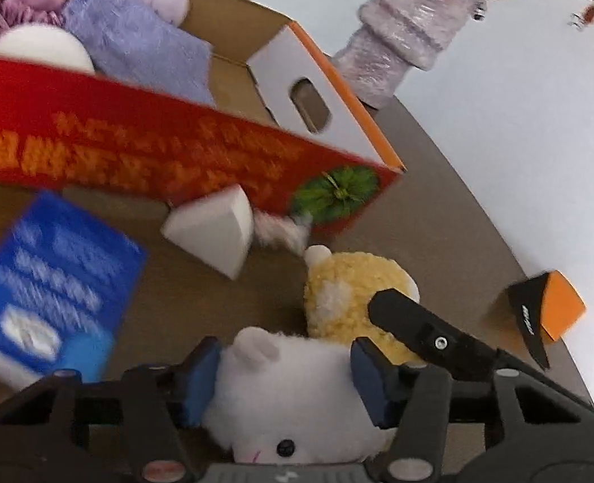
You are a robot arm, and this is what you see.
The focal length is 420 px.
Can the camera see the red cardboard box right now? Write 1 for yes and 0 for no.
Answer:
1
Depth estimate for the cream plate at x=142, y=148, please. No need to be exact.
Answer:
not in the image
